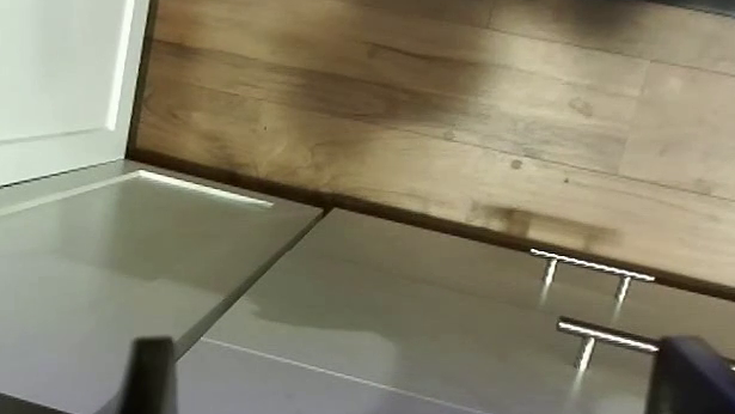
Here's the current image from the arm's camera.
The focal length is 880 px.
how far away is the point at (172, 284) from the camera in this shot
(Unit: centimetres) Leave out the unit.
66.4

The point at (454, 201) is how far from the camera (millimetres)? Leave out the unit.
1271

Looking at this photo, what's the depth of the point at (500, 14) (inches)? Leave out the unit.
48.4

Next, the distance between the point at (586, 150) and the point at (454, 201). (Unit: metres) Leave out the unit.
0.185

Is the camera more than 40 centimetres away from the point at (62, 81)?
Yes.

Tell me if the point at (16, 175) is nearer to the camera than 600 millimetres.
No.

